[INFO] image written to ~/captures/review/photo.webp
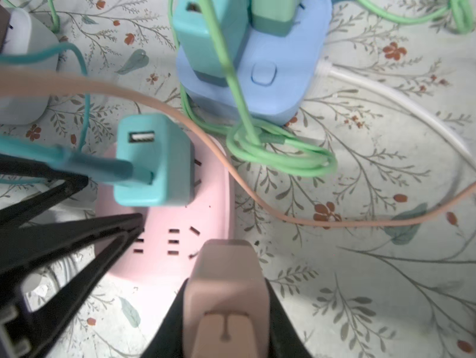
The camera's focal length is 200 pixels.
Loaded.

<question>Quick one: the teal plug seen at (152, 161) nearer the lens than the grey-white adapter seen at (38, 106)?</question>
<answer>Yep</answer>
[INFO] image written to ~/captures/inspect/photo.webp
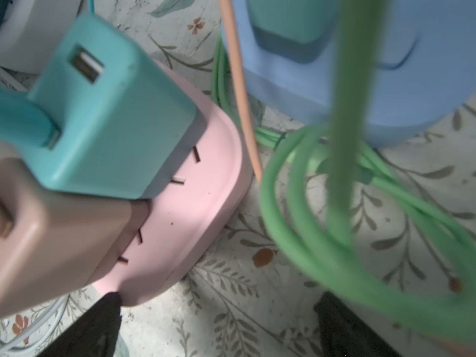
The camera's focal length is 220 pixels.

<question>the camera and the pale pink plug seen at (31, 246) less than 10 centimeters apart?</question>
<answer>Yep</answer>
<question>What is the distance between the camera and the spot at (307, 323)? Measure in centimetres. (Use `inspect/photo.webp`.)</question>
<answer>10.1</answer>
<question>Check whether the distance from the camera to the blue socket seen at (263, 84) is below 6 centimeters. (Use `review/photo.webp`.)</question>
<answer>Nope</answer>
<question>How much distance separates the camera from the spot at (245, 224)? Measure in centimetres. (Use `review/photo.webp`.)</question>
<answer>15.5</answer>
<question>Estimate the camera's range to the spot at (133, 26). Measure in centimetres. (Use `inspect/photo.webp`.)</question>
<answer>14.8</answer>
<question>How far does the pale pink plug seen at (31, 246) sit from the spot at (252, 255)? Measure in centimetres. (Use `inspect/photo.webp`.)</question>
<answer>8.6</answer>
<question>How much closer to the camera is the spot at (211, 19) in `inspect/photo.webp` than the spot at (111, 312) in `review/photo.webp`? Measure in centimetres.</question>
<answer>2.6</answer>
